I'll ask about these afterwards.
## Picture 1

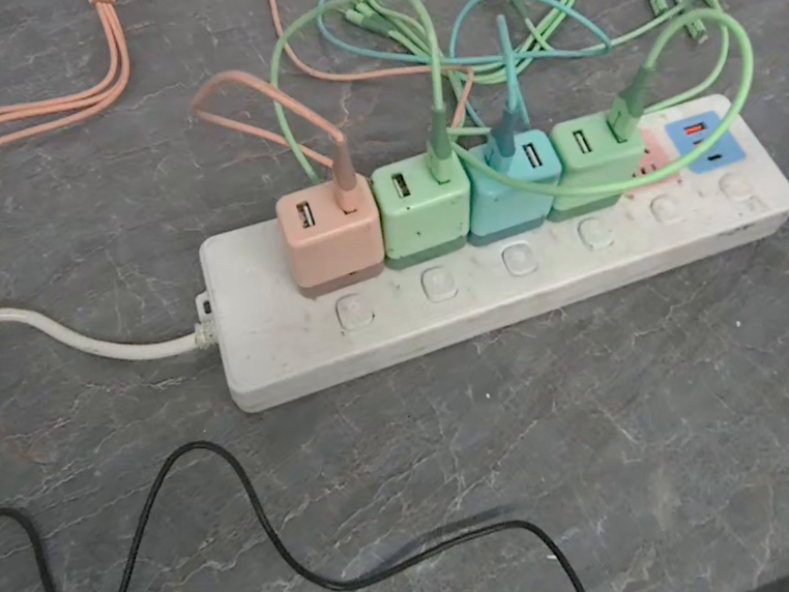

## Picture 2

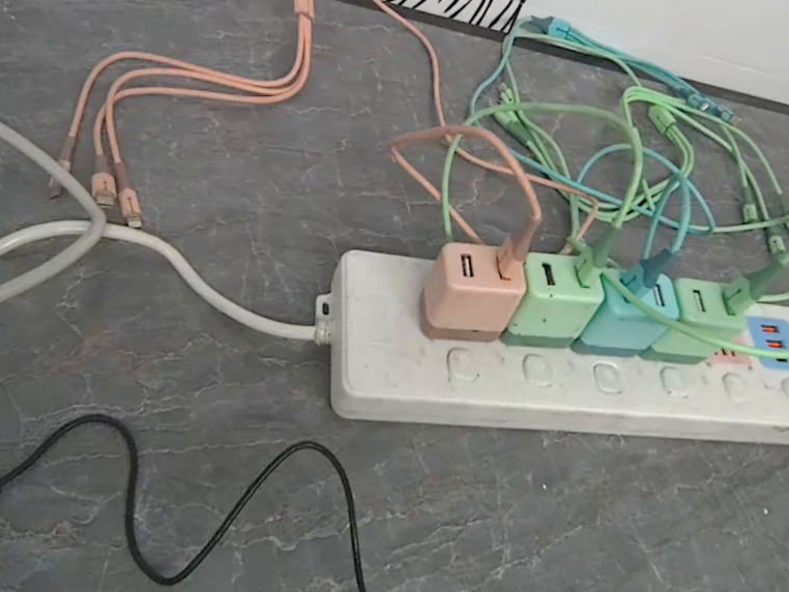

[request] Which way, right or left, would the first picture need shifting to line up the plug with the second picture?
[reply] Right
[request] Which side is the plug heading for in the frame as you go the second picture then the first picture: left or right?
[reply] Left
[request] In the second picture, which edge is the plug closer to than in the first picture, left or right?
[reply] Right
